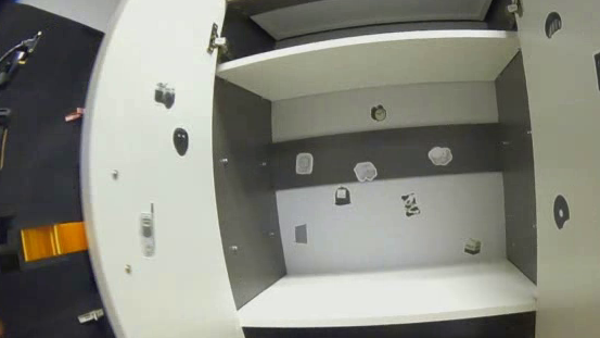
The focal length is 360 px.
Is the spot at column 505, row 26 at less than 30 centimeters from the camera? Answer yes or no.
No
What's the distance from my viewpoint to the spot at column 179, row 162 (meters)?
Its depth is about 0.402 meters.
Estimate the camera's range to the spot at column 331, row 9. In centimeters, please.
The spot at column 331, row 9 sits about 57.9 centimeters away.
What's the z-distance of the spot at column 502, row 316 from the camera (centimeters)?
The depth is 49.4 centimeters.
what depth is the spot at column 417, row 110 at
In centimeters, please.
It's roughly 59.5 centimeters from the lens.
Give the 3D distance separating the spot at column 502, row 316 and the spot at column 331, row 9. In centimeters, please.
I'd say 71.8 centimeters.
